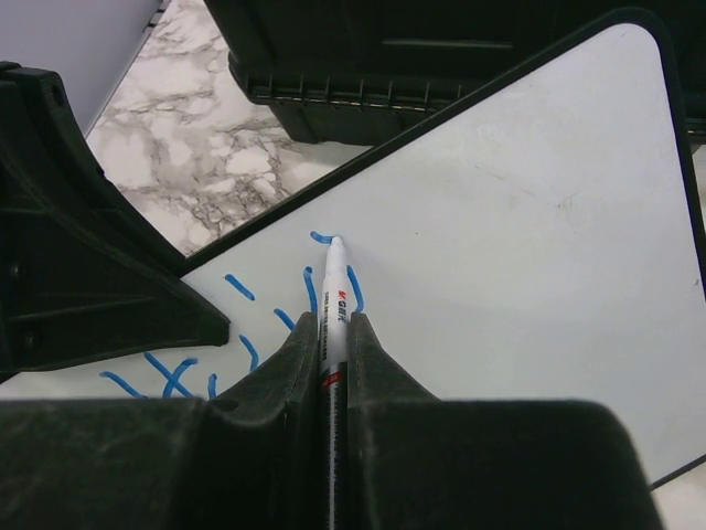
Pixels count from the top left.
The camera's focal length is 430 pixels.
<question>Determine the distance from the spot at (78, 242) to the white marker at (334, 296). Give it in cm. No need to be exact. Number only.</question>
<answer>9</answer>
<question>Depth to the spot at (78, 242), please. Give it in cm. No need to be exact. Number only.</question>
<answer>15</answer>
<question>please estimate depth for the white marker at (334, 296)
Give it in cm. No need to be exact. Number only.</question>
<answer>15</answer>
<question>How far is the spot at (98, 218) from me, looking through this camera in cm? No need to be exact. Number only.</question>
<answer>16</answer>
